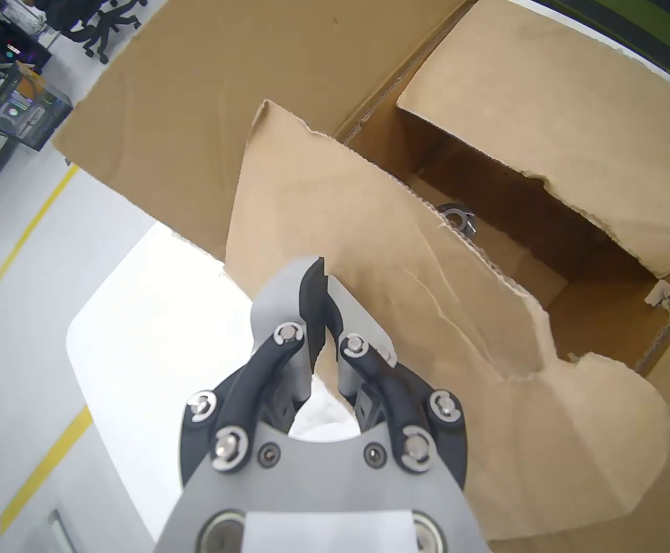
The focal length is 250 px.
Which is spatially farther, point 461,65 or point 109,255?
point 109,255

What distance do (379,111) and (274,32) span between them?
9.3cm

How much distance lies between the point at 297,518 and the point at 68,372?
1864mm

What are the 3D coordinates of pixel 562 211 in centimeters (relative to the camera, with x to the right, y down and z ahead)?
(27.8, -7.9, 27.8)

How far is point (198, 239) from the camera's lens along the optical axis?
0.18m

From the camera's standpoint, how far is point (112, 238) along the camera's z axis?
4.405 ft

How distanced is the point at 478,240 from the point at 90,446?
1.76 meters

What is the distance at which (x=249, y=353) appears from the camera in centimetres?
34.9

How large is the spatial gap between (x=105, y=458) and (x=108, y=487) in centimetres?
13.1

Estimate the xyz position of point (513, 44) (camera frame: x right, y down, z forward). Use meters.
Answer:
(0.133, -0.167, 0.160)

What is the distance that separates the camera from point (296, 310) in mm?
100

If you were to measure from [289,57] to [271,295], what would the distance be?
15.9 cm

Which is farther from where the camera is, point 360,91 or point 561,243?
point 561,243

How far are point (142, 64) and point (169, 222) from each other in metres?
0.09

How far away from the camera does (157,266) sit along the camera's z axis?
42.2 centimetres

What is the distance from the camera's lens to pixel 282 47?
0.500ft

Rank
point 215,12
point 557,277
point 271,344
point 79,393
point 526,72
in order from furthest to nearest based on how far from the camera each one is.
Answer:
point 79,393 → point 557,277 → point 526,72 → point 215,12 → point 271,344

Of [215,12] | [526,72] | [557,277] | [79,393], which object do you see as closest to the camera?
[215,12]

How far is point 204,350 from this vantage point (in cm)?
36.8

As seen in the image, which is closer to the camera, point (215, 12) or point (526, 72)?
point (215, 12)

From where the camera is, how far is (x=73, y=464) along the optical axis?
1107 millimetres

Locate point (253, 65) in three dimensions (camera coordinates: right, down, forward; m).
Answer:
(-0.046, -0.134, 0.150)

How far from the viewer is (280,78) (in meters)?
0.16
